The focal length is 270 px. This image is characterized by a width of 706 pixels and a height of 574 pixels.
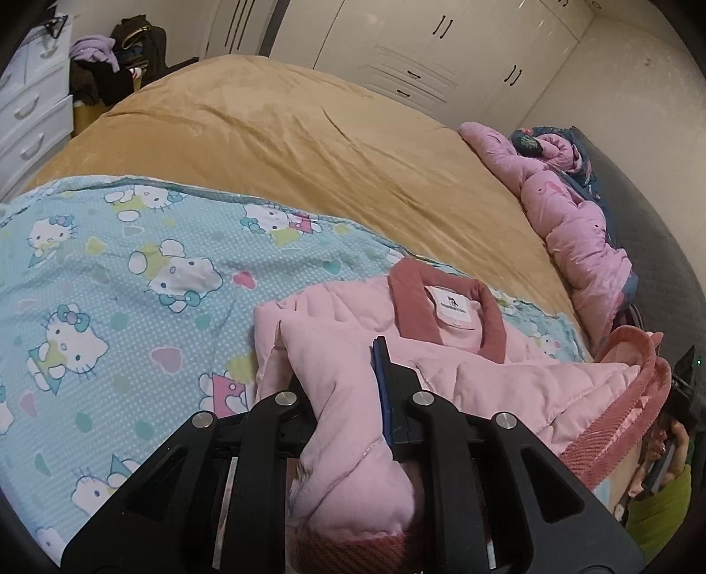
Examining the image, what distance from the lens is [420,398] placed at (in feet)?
0.256

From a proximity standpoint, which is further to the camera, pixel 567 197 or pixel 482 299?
pixel 567 197

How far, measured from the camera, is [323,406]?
7.3 cm

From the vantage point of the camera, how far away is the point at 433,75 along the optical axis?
5.824 ft

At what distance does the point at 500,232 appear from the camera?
73.5cm

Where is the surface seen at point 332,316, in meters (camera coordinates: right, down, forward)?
(-0.023, 0.039, 0.298)

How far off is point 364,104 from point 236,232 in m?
0.930

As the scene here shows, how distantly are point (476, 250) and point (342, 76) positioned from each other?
2087mm

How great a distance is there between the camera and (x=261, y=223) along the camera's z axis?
1.224ft

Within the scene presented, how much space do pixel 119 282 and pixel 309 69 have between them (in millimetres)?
1340

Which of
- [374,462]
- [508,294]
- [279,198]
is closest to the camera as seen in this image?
[374,462]

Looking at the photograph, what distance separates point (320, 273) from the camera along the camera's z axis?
361mm

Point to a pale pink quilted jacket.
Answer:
(485, 379)

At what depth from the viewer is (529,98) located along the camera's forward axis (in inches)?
70.25

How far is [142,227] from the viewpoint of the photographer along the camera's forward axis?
28.0 cm

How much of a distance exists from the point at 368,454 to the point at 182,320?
26.5 centimetres

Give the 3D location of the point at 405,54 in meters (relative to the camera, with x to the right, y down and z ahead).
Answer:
(0.433, -1.864, 1.634)

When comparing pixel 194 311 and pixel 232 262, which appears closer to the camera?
pixel 194 311
